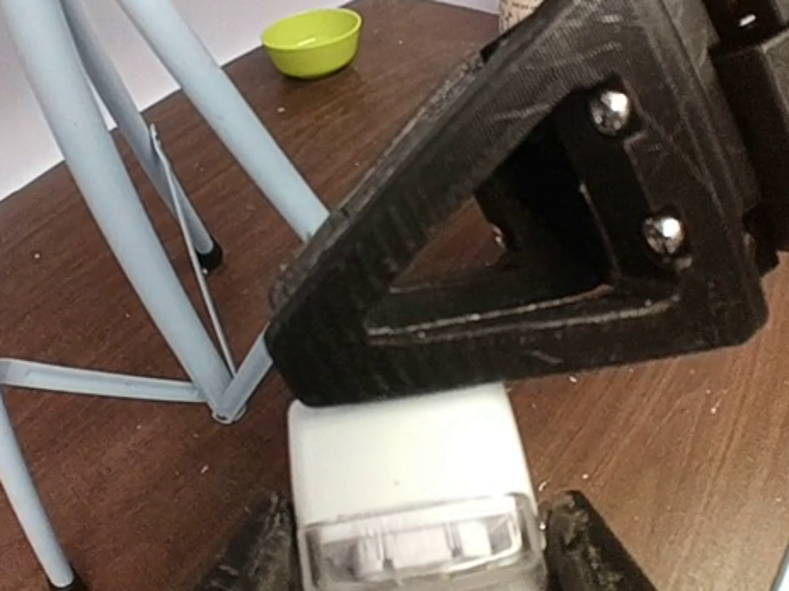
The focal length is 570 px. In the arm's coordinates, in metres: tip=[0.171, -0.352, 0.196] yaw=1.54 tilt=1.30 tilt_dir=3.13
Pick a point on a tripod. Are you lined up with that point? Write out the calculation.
Tripod: at (70, 72)
Spot straight below the gripper: (423, 524)
Offset right in the image ≈ -0.110 m
Offset up in the image ≈ 0.113 m
Image right, in the arm's axes = (cos(yaw), sin(yaw)) = (cos(1.54), sin(1.54)) = (0.031, 1.000)
Image up, in the arm's axes = (-sin(yaw), cos(yaw)) = (-1.000, 0.031)
Move = offset right × image right + offset up × image up = -0.110 × (0.031, 1.000) + 0.113 × (-1.000, 0.031) = (-0.116, -0.106) m
New position = tip + move = (0.171, -0.352) + (-0.116, -0.106) = (0.055, -0.458) m
Distance to move = √((-0.116)² + (-0.106)²) = 0.157 m
Lined up (within 0.02 m)? 0.157 ≥ 0.02, so no
